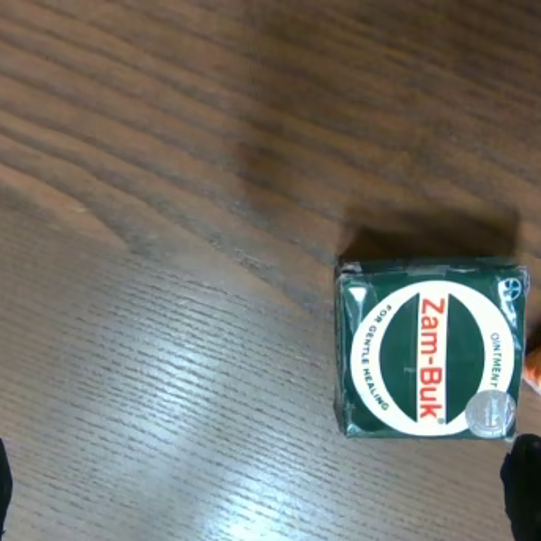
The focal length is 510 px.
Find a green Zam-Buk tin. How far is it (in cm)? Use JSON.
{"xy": [428, 314], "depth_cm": 17.2}
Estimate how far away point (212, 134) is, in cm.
19.4
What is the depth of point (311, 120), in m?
0.189
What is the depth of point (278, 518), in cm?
22.1
